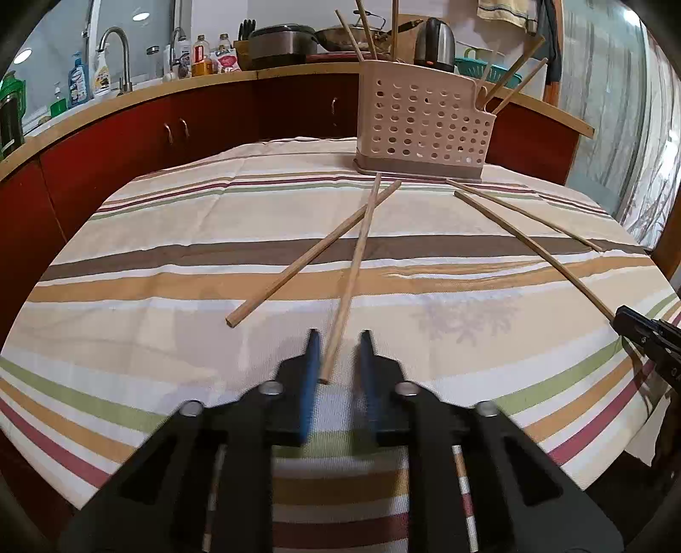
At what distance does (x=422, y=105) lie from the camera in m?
0.248

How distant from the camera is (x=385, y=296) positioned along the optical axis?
0.157 metres

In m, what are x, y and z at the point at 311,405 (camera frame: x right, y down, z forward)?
(-0.010, 0.043, 0.079)

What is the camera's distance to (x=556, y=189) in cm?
38.0

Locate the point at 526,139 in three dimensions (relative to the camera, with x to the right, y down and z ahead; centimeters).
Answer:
(52.7, -38.5, 53.5)

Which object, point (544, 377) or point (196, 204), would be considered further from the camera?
point (196, 204)

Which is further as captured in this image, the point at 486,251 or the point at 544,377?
the point at 486,251

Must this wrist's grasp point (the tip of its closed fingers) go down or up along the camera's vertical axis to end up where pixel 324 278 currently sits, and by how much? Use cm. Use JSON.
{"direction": "up", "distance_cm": 3.3}

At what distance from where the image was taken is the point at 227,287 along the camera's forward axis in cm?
15.8

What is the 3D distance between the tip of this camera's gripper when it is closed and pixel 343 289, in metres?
0.040

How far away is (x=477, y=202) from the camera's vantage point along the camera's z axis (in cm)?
26.1

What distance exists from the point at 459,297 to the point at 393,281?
45 millimetres

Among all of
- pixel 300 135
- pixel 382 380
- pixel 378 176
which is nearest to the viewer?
pixel 382 380

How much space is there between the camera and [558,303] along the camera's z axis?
0.504ft

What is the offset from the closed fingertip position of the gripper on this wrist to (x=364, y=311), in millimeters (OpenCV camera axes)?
(13, -14, 18)

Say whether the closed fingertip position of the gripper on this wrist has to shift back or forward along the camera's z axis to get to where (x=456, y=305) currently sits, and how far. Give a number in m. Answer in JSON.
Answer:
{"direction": "forward", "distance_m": 0.022}

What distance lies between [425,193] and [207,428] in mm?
288

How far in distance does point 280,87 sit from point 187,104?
0.345 m

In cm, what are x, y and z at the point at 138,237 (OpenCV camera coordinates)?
(-20.1, -3.7, 20.1)

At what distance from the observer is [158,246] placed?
0.624 feet

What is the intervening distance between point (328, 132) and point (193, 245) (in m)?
0.755

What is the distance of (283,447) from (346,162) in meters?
0.343

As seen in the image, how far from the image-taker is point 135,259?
176mm

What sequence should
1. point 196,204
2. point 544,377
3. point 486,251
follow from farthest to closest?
point 196,204 → point 486,251 → point 544,377

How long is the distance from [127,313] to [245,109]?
0.902m

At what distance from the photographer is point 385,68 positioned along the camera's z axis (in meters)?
0.218

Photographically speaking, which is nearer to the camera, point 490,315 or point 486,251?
point 490,315
